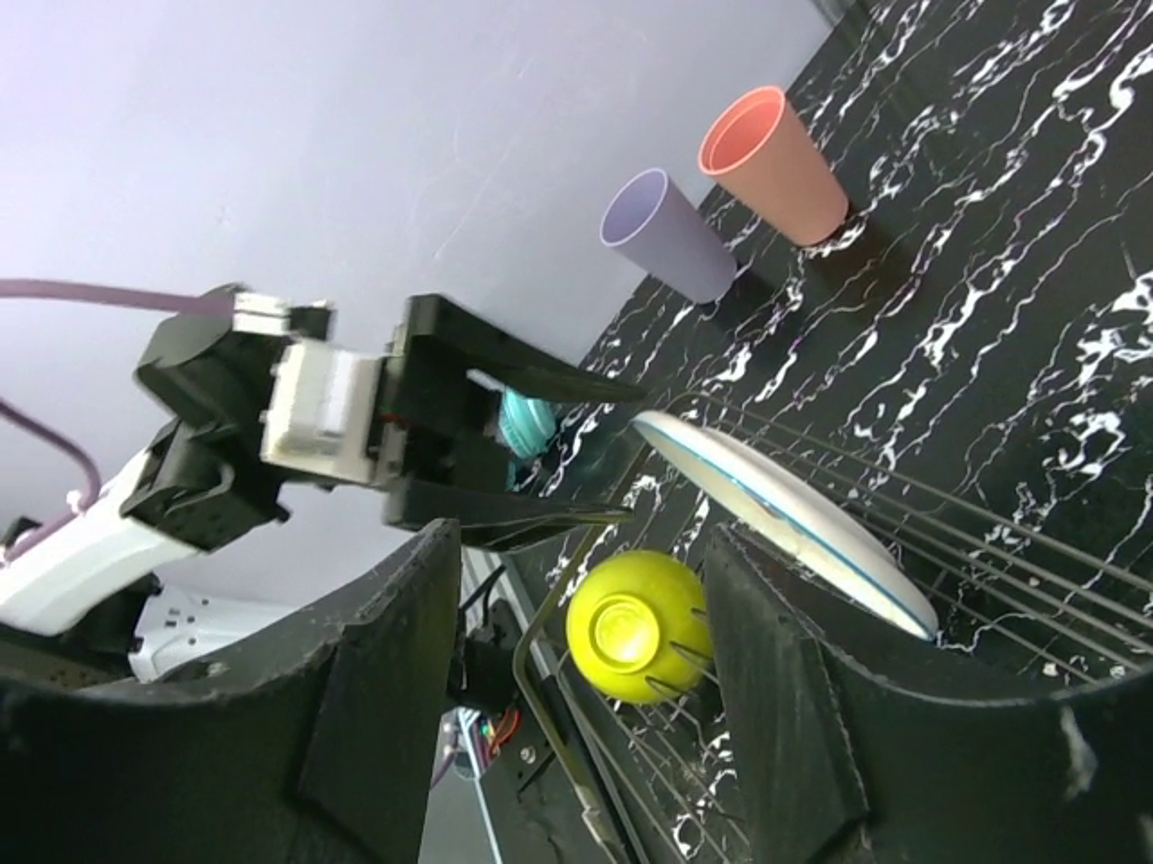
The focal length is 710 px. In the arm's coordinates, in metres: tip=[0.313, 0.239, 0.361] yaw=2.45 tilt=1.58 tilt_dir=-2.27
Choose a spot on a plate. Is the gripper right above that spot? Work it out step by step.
Plate: at (766, 495)
Going straight down, the gripper lands at: (1085, 812)
Offset right in the image ≈ -0.035 m
Offset up in the image ≈ 0.110 m
Image right, in the arm's axes = (cos(yaw), sin(yaw)) = (cos(2.45), sin(2.45)) = (-0.770, 0.638)
Image up, in the arm's axes = (-sin(yaw), cos(yaw)) = (-0.638, -0.770)
Move = offset right × image right + offset up × image up = -0.035 × (-0.770, 0.638) + 0.110 × (-0.638, -0.770) = (-0.043, -0.107) m
Goal = tip + move = (0.313, 0.239) + (-0.043, -0.107) = (0.270, 0.132) m
Length of the move = √((-0.043)² + (-0.107)²) = 0.115 m
Lined up (within 0.02 m)? 0.115 ≥ 0.02, so no
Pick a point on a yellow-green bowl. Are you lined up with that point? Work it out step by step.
Yellow-green bowl: at (638, 643)
Going straight down, the gripper lands at: (1085, 812)
Offset right in the image ≈ -0.193 m
Offset up in the image ≈ 0.120 m
Image right, in the arm's axes = (cos(yaw), sin(yaw)) = (cos(2.45), sin(2.45)) = (-0.770, 0.638)
Image up, in the arm's axes = (-sin(yaw), cos(yaw)) = (-0.638, -0.770)
Move = offset right × image right + offset up × image up = -0.193 × (-0.770, 0.638) + 0.120 × (-0.638, -0.770) = (0.072, -0.216) m
Goal = tip + move = (0.313, 0.239) + (0.072, -0.216) = (0.385, 0.023) m
Length of the move = √(0.072² + (-0.216)²) = 0.228 m
Lined up (within 0.02 m)? 0.228 ≥ 0.02, so no
